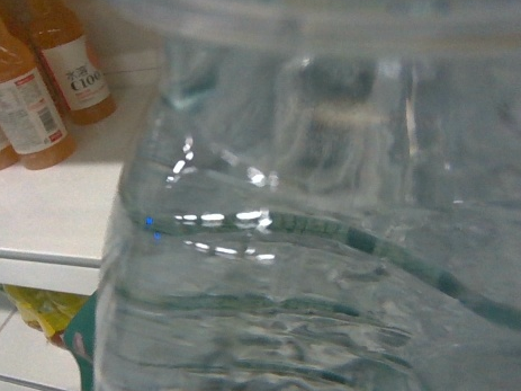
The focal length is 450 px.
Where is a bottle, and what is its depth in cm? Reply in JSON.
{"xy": [56, 29], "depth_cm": 52.9}
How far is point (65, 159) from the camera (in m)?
0.53
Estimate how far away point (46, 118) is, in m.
0.50
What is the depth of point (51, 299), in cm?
59.9
